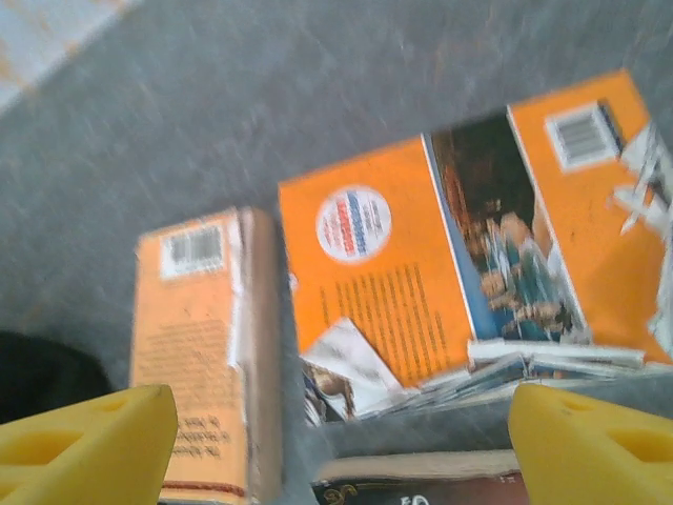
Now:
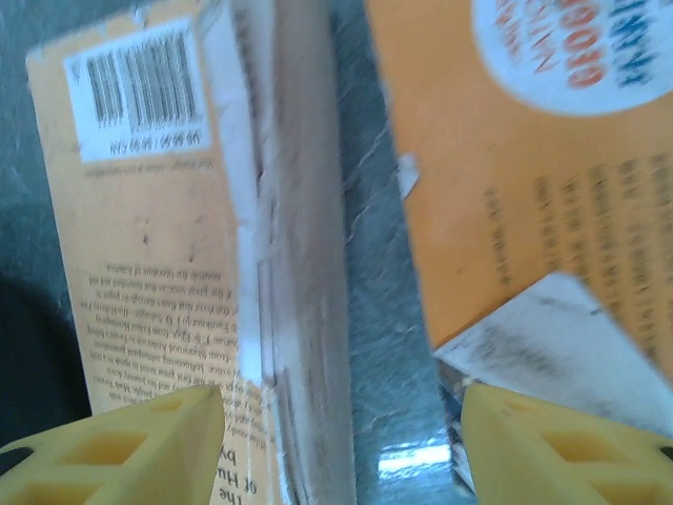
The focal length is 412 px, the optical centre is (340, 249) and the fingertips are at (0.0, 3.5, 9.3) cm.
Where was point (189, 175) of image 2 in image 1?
[213, 278]
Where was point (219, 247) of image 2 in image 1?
[222, 308]
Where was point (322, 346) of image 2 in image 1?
[265, 354]
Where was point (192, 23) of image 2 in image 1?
[221, 223]
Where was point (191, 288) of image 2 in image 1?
[205, 329]
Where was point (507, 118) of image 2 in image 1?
[326, 262]
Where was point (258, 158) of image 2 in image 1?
[244, 269]
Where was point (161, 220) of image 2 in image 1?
[195, 300]
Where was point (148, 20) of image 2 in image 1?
[204, 221]
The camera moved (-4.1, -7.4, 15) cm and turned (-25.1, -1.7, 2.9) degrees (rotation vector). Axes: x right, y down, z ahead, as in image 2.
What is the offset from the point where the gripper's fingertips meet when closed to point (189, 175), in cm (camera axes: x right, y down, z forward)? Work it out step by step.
In image 1: (213, 278)
Lens distortion: small
Corrected for the turn = (213, 278) rotated by (25.1, 1.7, -2.9) degrees = (216, 98)
Shift in y = 98 - 175 = -77 px
Pixels from centre = 98 - 249 = -151 px
Depth = (focal length * move down - pixels from centre * move ahead) / shift = (412 * (-7.4) - (-151) * 15) / (-77) = (-3048.8 - (-2265)) / (-77) = -783.8 / (-77) = 10.2 cm
Right of the camera = (x - centre x) * depth / focal length = (189 - 340) * 10.2 / 412 = -3.7 cm
Down from the camera = (y - centre y) * depth / focal length = (175 - 249) * 10.2 / 412 = -1.8 cm
From the fingertips = (right, down, depth) - fingertips = (-3.7, -1.8, 10.2) - (0.0, 3.5, 9.3) = (-3.7, -5.3, 0.9) cm
If I closed now, would that point be between the fingertips? no
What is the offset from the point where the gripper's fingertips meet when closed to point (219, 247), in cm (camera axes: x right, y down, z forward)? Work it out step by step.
In image 1: (222, 308)
Lens distortion: small
Corrected for the turn = (222, 308) rotated by (25.1, 1.7, -2.9) degrees = (230, 130)
Shift in y = 130 - 247 = -117 px
Pixels from centre = 130 - 249 = -119 px
Depth = (focal length * move down - pixels from centre * move ahead) / shift = (412 * (-7.4) - (-119) * 15) / (-117) = (-3048.8 - (-1785)) / (-117) = -1263.8 / (-117) = 10.8 cm
Right of the camera = (x - centre x) * depth / focal length = (219 - 340) * 10.8 / 412 = -3.2 cm
Down from the camera = (y - centre y) * depth / focal length = (247 - 249) * 10.8 / 412 = -0.1 cm
From the fingertips = (right, down, depth) - fingertips = (-3.2, -0.1, 10.8) - (0.0, 3.5, 9.3) = (-3.2, -3.6, 1.5) cm
If I closed now, would that point be between the fingertips? no
